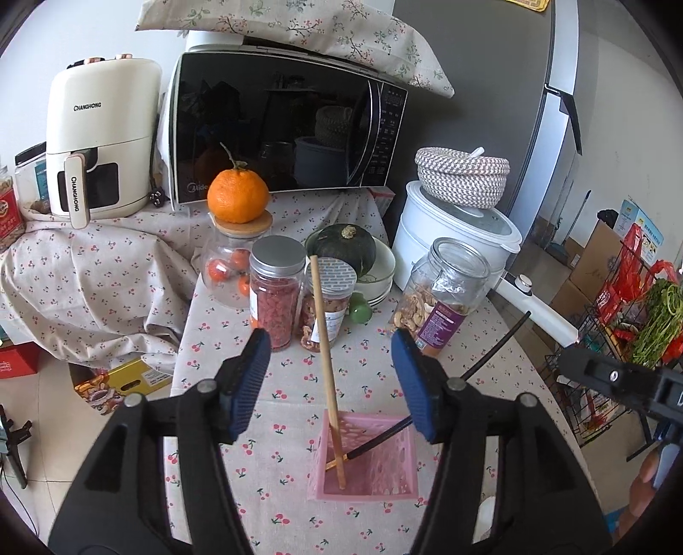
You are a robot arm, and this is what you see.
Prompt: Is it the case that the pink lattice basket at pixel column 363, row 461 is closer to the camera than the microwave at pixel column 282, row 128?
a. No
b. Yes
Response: b

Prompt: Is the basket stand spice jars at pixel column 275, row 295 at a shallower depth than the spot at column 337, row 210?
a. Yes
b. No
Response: a

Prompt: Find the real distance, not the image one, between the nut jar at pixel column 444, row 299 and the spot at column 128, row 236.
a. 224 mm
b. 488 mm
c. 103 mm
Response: b

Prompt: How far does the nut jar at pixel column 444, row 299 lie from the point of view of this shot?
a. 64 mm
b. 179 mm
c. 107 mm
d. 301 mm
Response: d

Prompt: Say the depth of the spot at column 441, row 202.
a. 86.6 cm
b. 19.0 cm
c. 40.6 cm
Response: c

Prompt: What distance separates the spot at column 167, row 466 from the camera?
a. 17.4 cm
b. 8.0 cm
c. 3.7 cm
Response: a

